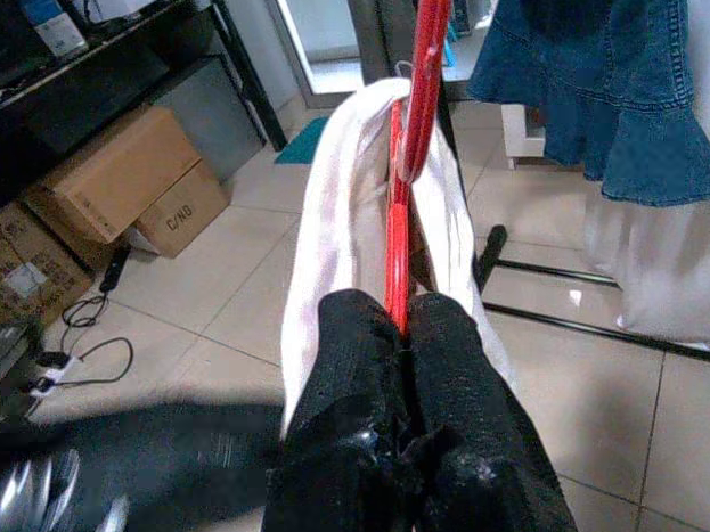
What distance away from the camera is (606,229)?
0.92m

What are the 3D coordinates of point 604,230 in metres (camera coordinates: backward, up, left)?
(-0.923, 0.071, -0.502)

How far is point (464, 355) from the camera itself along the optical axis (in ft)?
0.23

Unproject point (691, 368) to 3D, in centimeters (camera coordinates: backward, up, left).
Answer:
(-84.7, -18.9, -62.0)

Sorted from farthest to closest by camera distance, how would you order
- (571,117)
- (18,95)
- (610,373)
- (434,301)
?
1. (18,95)
2. (610,373)
3. (571,117)
4. (434,301)

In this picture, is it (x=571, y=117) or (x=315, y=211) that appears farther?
(x=571, y=117)

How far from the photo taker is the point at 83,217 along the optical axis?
4.650ft

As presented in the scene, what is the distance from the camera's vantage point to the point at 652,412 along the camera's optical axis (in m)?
0.82

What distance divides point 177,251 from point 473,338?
1.70 metres

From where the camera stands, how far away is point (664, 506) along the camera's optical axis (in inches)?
28.77

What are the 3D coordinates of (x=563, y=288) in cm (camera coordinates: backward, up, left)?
(-103.6, -5.1, -47.0)

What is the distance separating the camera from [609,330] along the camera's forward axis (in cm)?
92.9

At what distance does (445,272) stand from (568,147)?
668mm

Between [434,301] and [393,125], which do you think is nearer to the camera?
[434,301]

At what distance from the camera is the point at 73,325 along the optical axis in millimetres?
1550

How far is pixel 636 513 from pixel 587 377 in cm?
23.3

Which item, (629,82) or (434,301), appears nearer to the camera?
(434,301)

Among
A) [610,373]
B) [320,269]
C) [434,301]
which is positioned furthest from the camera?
[610,373]

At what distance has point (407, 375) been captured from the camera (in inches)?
2.80

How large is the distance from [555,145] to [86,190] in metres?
1.32

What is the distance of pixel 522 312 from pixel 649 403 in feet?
0.94

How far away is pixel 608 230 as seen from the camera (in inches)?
35.90

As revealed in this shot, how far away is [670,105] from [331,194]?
0.51 metres
